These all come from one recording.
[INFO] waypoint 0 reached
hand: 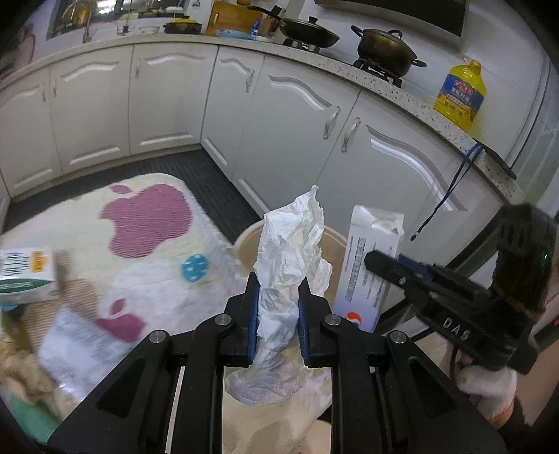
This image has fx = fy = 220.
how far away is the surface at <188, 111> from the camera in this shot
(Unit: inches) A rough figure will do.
41 inches.

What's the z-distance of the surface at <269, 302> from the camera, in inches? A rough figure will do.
4 inches.

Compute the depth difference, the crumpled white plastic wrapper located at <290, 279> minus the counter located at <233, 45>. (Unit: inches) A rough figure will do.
-24 inches.

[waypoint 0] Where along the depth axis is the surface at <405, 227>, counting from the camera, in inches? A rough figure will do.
19 inches.

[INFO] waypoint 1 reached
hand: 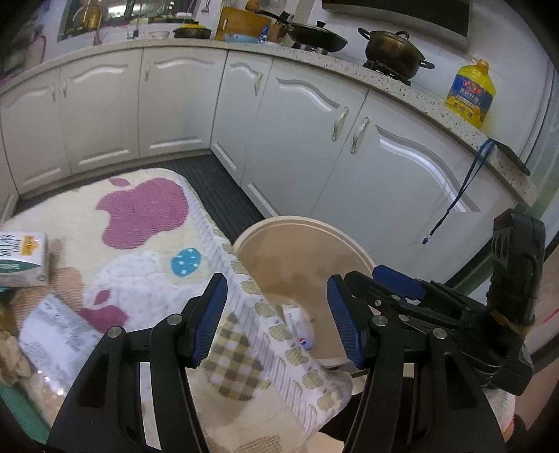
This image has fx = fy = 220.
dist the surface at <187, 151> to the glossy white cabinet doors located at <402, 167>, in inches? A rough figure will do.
48 inches.

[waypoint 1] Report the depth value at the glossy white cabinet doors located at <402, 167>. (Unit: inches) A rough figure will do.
17 inches.

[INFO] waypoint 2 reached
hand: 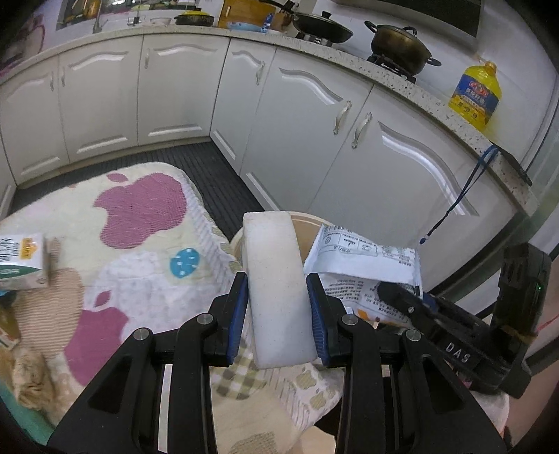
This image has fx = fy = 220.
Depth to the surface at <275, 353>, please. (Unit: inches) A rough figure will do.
4 inches.

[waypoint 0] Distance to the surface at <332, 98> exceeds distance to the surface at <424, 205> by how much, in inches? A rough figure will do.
4 inches.

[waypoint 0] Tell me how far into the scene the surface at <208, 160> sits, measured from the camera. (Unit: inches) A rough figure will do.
49 inches.

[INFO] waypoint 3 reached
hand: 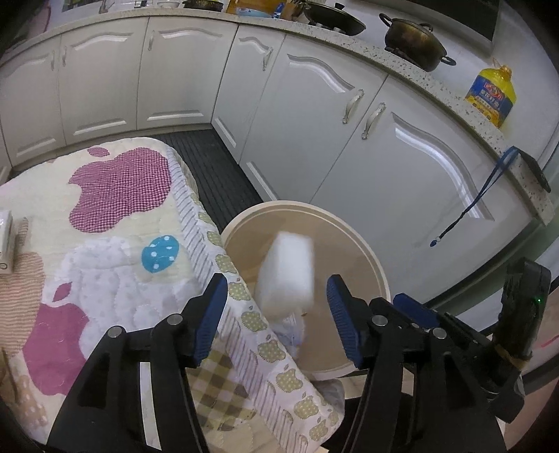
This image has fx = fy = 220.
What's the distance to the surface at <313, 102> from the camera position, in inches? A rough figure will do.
22 inches.

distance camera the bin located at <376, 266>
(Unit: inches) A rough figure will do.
13 inches.

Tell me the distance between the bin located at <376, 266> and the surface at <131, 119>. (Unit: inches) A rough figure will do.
51 inches.

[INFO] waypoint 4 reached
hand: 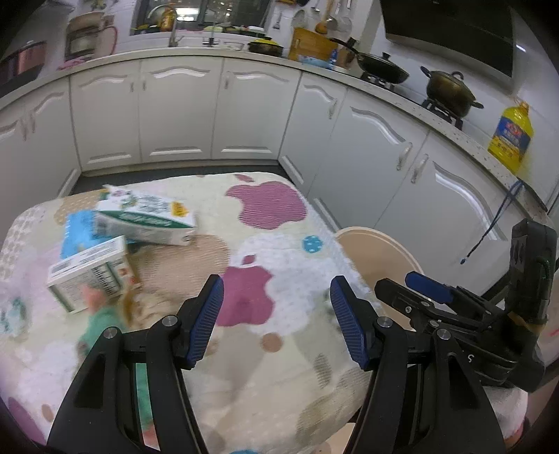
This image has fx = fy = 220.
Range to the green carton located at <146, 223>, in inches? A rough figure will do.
8 inches.

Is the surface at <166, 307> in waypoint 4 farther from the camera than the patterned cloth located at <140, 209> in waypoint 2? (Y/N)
N.

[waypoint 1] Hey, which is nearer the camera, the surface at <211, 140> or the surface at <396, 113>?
The surface at <396, 113>.

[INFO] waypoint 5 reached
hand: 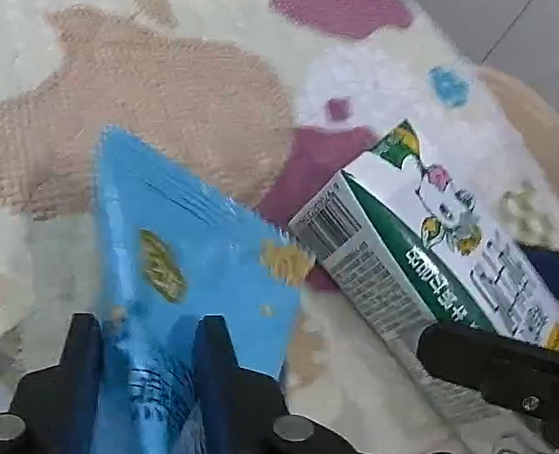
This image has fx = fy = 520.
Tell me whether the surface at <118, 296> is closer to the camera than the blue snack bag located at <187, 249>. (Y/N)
Y.

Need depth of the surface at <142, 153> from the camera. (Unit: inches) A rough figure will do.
5 inches.

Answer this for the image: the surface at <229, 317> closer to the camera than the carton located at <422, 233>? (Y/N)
Y.

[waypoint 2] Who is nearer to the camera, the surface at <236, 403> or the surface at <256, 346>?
The surface at <256, 346>.

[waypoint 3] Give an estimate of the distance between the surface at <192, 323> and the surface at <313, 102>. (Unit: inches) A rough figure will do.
26 inches.

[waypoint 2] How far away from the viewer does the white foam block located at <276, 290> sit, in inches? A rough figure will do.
4 inches.

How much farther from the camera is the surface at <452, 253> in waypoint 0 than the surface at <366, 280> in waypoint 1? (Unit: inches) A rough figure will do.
9 inches.

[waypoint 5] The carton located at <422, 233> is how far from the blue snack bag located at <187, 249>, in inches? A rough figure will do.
3 inches.

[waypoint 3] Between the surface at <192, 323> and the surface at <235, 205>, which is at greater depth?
The surface at <235, 205>.

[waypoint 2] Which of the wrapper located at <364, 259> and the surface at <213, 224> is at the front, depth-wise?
The wrapper located at <364, 259>.

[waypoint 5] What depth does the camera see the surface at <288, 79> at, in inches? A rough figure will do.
9 inches.

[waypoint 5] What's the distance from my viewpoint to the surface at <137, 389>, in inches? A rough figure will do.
4 inches.

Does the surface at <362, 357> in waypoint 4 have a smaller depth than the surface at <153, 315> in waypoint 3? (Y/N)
Y.

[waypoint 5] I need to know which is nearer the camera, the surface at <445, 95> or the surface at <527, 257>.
The surface at <527, 257>.

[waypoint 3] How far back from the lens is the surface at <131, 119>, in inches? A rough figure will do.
34 inches.

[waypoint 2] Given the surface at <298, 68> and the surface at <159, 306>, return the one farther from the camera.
The surface at <298, 68>.

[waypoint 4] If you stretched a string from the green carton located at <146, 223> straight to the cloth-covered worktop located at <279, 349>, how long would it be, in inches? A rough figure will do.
7 inches.

